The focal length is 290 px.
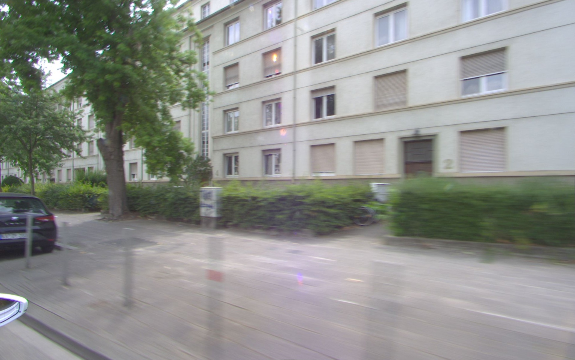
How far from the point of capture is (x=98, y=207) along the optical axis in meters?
18.1

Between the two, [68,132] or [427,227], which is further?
[68,132]

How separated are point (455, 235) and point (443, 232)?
9.0 inches

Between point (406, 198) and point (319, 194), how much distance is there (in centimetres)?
228

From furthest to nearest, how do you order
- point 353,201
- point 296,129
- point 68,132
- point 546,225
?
point 68,132
point 296,129
point 353,201
point 546,225

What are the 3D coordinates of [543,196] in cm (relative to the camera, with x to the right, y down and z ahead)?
(486, 21, 559)

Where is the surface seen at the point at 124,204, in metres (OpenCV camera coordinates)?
(-7.28, 0.80, 13.07)

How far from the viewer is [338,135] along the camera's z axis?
51.4 feet

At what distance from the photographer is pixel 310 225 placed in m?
7.97

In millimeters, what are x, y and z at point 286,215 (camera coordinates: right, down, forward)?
(-46, 805, 8307)

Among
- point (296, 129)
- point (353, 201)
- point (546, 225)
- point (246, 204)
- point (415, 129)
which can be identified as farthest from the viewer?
point (296, 129)

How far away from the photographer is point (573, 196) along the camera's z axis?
215 inches

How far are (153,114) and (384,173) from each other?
10797 mm

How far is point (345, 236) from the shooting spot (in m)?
7.81

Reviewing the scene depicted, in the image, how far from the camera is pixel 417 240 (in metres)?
6.52

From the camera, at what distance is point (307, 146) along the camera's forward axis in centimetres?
1686

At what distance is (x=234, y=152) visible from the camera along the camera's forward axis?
20.7m

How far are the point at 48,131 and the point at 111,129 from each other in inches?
410

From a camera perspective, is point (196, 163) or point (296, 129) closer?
point (296, 129)

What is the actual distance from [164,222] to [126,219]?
1.99 meters

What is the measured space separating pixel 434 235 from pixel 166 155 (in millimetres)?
11179

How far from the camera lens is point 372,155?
581 inches
